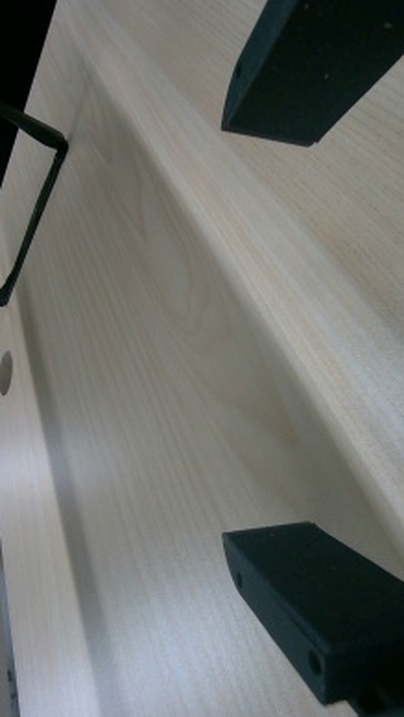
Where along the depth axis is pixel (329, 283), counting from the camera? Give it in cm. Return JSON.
{"result_cm": 17.7}
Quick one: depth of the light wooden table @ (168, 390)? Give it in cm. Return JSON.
{"result_cm": 25.4}
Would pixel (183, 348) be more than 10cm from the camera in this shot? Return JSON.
{"result": true}
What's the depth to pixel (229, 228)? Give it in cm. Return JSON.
{"result_cm": 23.0}
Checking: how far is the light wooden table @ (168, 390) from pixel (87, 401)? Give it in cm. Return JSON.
{"result_cm": 11.0}
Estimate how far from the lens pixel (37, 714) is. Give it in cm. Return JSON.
{"result_cm": 33.5}
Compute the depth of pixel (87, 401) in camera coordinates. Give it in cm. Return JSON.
{"result_cm": 33.4}
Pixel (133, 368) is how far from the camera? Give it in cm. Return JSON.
{"result_cm": 28.7}
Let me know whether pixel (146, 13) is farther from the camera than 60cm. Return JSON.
{"result": false}
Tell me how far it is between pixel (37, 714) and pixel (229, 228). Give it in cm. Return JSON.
{"result_cm": 42.7}
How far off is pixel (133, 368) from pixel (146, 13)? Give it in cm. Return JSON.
{"result_cm": 29.5}
